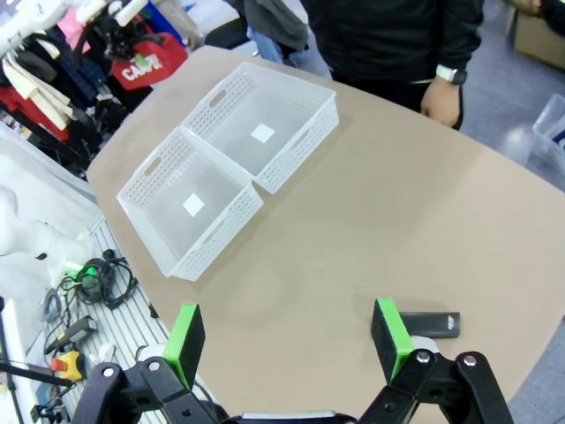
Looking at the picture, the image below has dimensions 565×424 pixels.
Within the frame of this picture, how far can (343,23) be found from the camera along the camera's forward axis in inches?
22.11

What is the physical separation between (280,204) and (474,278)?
340mm

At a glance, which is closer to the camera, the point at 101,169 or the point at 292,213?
the point at 292,213

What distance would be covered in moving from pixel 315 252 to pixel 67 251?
2.645 ft

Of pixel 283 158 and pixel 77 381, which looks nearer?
pixel 283 158

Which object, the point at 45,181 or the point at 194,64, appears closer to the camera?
the point at 194,64

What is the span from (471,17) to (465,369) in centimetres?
59.5

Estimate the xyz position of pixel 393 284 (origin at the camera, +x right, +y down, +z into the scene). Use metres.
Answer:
(0.154, 0.095, 0.426)

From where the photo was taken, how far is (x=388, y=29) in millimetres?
527

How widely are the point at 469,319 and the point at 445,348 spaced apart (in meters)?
0.050

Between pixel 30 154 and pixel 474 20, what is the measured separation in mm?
2411

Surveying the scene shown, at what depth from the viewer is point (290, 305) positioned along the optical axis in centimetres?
47.4

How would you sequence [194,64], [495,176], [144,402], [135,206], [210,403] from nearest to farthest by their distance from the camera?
[144,402]
[495,176]
[210,403]
[135,206]
[194,64]

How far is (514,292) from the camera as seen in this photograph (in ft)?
1.142

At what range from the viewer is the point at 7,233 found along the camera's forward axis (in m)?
0.625

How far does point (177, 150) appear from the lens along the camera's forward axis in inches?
27.38

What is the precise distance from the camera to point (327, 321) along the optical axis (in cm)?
44.1

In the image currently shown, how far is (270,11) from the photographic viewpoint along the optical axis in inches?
68.12

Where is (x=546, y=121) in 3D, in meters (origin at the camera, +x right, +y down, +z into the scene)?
(1.331, -0.485, 1.179)

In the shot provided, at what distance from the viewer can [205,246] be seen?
520 millimetres

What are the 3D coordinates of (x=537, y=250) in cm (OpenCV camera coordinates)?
(36.2, 4.7, 35.4)

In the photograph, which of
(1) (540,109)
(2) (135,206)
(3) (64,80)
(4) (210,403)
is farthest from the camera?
(3) (64,80)

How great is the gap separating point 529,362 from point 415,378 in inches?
15.07
